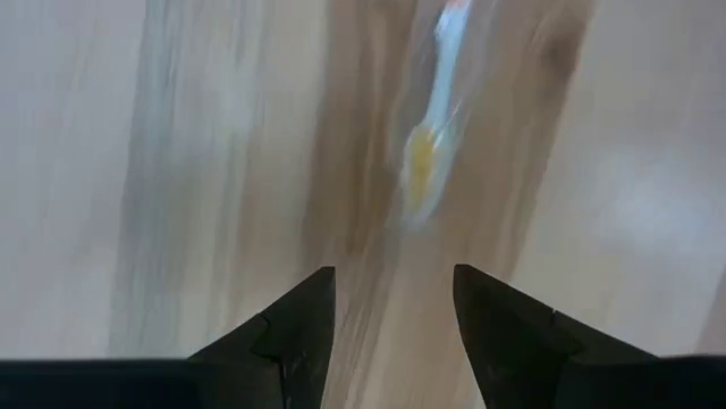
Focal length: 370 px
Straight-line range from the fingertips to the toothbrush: 4.1 cm.
